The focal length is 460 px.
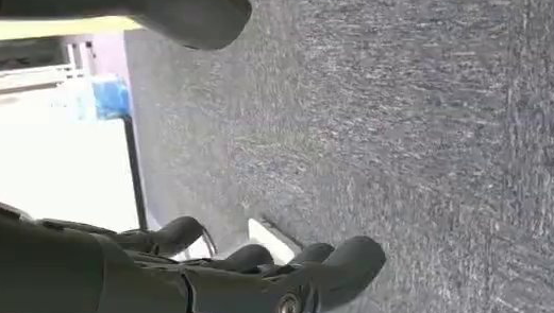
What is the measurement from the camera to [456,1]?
0.65 metres

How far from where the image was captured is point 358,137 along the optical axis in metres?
0.89

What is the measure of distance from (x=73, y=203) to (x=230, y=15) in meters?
3.36

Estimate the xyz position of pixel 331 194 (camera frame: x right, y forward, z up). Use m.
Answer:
(0.114, 1.003, -0.082)

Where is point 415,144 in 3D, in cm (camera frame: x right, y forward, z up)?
(22.4, 76.9, 2.0)

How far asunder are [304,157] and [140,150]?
1673mm

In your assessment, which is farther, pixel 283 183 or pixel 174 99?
pixel 174 99

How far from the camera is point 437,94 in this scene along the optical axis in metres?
0.71

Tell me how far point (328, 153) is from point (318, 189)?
101 mm

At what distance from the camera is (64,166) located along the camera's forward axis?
324.6 cm

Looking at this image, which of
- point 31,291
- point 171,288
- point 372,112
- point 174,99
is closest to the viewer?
point 31,291

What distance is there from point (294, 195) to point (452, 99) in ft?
1.75

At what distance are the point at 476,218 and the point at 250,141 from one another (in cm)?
71.3

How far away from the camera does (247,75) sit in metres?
1.22

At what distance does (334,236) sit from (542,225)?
1.550 ft

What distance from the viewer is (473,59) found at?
0.64 m

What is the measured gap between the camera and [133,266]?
0.30m

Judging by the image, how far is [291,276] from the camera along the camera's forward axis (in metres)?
0.41

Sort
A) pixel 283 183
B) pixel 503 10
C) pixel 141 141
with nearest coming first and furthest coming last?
pixel 503 10 → pixel 283 183 → pixel 141 141

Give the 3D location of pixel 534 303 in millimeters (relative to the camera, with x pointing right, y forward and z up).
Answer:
(344, 644, -198)

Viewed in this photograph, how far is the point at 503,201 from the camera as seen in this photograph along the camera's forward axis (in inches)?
25.70
